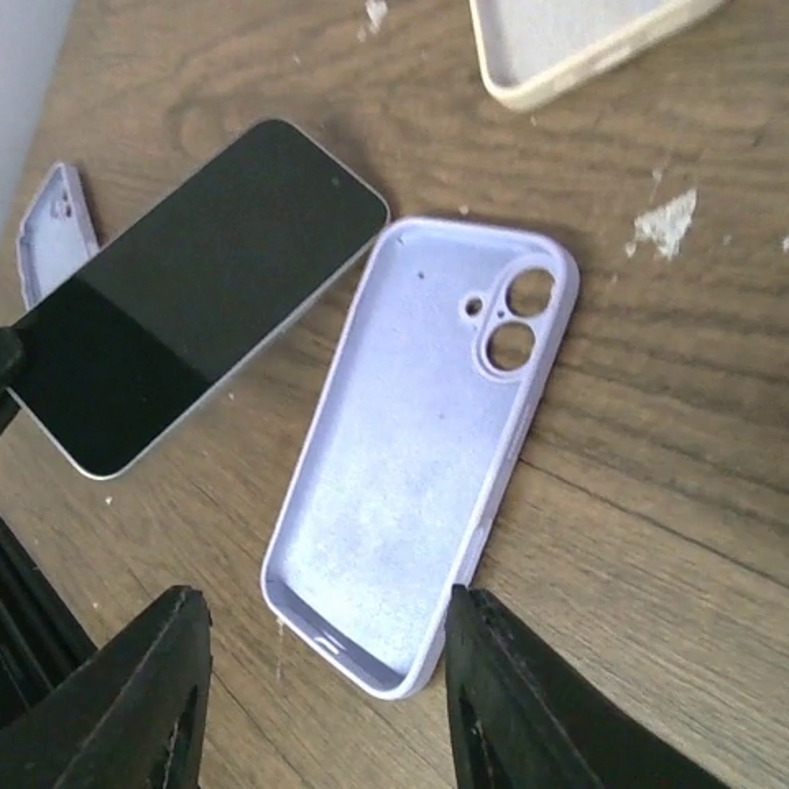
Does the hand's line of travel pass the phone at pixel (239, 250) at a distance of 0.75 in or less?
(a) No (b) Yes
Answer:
a
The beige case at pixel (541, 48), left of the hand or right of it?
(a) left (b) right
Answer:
b
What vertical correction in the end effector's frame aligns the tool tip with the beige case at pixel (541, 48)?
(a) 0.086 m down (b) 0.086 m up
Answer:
b
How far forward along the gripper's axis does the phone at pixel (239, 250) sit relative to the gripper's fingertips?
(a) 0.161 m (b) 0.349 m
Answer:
a
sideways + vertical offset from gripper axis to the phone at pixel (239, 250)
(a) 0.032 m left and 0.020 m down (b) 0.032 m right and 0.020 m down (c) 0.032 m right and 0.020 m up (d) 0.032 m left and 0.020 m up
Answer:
d
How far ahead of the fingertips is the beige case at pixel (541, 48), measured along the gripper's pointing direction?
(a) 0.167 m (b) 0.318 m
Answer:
a
